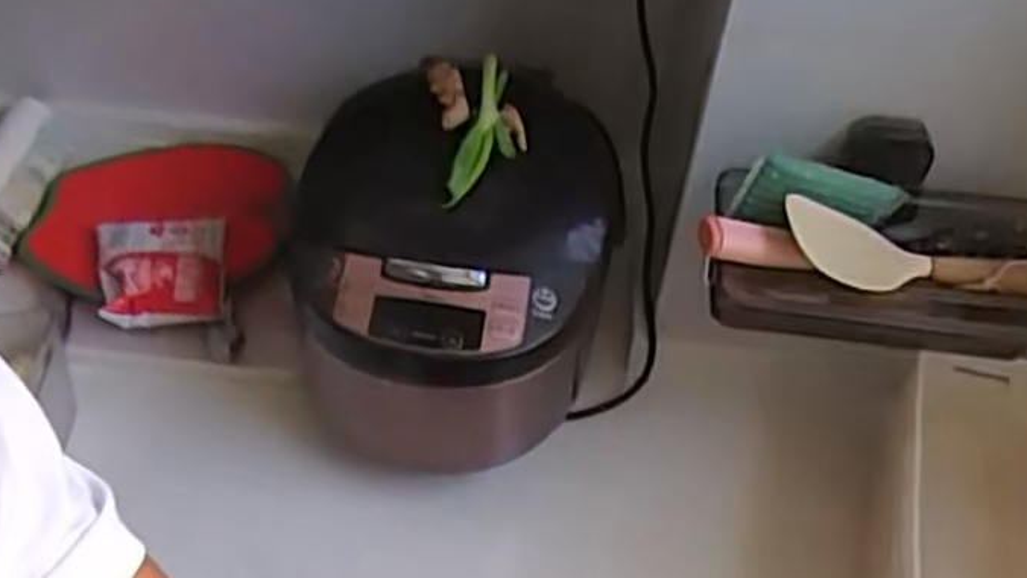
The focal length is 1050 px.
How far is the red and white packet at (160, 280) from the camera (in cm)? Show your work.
Opposite edges: (97, 275), (225, 275)
Actual span ≈ 12.0 cm
Span in pixels = 225 - 97 = 128 px
Distance from the camera = focal length · actual span / span in pixels = 1050 · 12.0 / 128 = 98.4 cm
